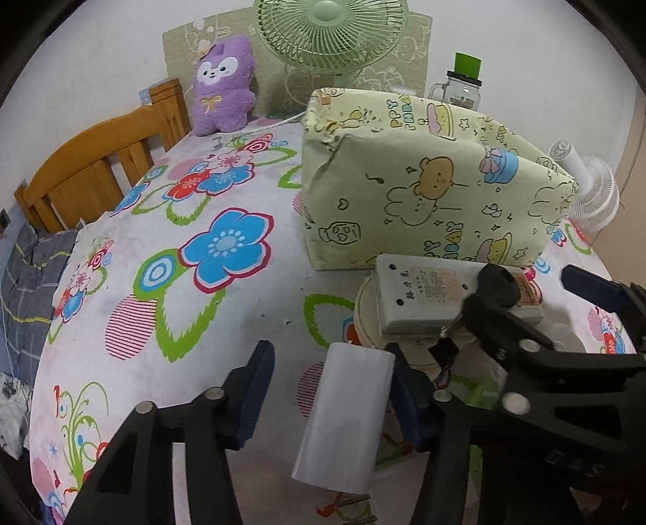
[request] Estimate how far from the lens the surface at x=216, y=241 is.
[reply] Approx. 7.7 inches
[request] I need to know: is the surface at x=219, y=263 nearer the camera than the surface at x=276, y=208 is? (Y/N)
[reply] Y
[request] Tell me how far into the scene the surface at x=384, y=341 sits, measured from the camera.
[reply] Approx. 5.1 inches
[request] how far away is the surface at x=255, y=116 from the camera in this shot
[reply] Approx. 17.6 inches
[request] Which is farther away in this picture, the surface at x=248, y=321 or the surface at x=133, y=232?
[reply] The surface at x=133, y=232
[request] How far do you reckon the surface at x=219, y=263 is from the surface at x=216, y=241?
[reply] Approx. 1.1 inches
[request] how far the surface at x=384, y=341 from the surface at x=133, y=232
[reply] Approx. 10.8 inches
